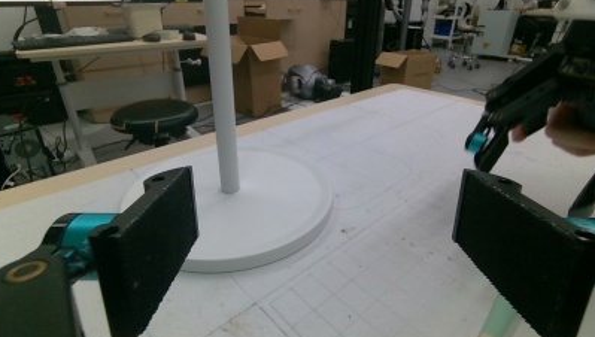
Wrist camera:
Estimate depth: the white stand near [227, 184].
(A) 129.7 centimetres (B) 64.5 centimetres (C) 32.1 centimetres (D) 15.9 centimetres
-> C
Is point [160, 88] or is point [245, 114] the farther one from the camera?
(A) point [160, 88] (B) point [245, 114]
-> B
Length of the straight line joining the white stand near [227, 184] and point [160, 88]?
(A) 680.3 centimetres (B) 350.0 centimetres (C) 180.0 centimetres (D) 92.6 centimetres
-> C
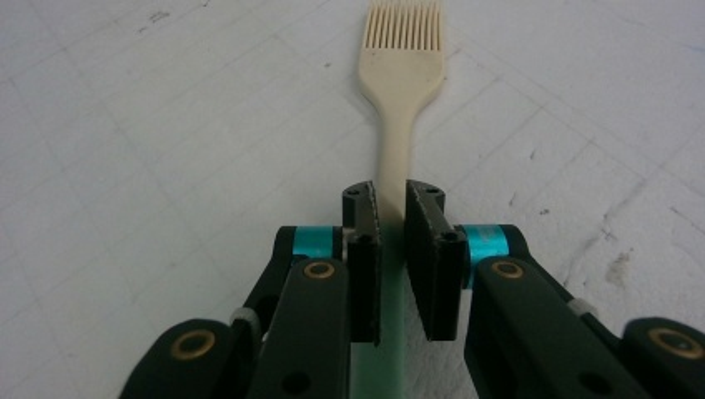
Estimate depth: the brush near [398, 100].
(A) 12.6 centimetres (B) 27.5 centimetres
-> A
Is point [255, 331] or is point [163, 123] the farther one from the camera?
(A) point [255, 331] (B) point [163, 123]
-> B
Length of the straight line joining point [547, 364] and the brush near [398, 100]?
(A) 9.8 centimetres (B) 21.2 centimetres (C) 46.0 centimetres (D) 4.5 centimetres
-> A
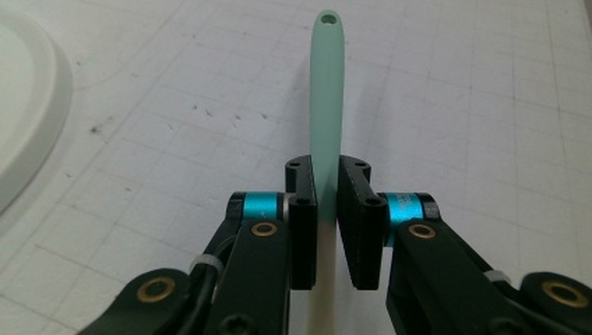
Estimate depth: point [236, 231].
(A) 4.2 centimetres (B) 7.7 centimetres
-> B
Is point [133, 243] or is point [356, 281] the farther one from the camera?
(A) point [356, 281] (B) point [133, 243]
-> B
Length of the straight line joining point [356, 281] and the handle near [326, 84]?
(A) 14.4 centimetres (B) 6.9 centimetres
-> B
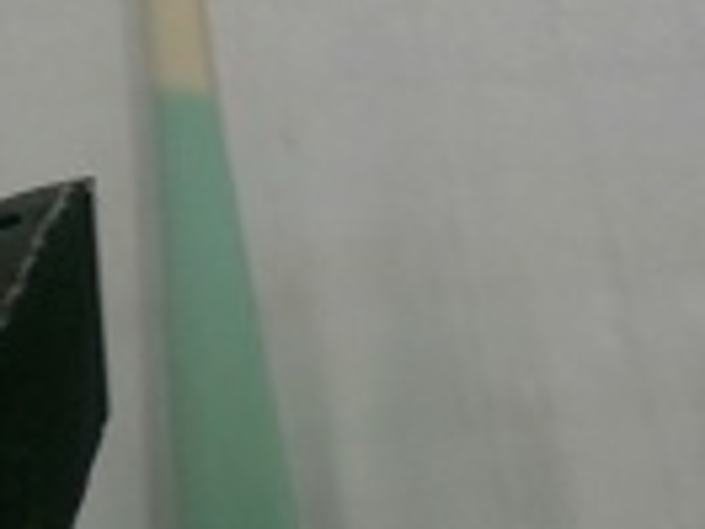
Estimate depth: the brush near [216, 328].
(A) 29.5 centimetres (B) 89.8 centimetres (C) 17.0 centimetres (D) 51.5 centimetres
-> C
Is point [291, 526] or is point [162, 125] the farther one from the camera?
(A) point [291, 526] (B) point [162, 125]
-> B
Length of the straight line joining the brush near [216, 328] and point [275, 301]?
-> 1.0 centimetres
